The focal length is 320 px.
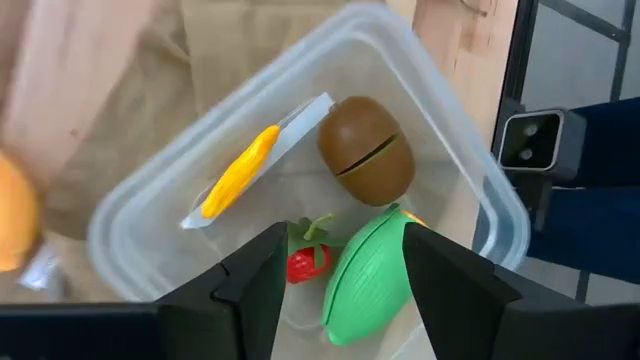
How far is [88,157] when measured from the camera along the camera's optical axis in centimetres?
17.7

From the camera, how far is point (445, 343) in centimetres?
7.9

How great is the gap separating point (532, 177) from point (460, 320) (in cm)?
20.6

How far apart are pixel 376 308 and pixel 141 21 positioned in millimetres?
217

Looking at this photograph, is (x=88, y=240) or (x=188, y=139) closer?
(x=188, y=139)

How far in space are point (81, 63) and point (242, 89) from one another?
0.363ft

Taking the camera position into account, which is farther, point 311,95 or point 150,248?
point 311,95

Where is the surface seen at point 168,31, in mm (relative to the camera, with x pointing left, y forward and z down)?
(90, 189, -89)

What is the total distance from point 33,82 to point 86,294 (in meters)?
0.115

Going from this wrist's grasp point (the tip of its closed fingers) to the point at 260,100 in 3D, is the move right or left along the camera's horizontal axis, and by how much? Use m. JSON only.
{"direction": "left", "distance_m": 0.037}

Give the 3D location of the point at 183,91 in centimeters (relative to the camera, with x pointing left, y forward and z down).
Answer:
(8.3, 19.2, -5.4)

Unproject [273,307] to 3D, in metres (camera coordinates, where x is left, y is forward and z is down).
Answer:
(0.013, 0.085, 0.033)

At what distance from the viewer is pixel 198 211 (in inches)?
7.57

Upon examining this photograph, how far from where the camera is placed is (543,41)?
1.470 metres

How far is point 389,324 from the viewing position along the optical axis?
205mm

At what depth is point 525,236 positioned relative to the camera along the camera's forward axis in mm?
188

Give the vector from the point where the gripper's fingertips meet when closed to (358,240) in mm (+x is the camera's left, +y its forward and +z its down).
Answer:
(-12, 91, 17)

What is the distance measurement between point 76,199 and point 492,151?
292 mm

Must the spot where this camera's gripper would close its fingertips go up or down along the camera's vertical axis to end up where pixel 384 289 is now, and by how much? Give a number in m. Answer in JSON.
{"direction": "down", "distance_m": 0.044}

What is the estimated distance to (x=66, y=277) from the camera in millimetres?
161

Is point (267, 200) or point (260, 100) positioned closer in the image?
point (260, 100)

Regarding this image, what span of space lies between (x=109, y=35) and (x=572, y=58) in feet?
6.426

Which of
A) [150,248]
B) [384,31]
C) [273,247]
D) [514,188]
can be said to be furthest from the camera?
[514,188]

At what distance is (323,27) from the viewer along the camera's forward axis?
14.5cm

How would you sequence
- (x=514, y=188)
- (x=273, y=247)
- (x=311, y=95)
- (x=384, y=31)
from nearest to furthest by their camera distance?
(x=273, y=247)
(x=384, y=31)
(x=311, y=95)
(x=514, y=188)

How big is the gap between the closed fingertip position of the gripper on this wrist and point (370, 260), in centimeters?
9.0

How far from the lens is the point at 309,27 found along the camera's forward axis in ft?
0.692
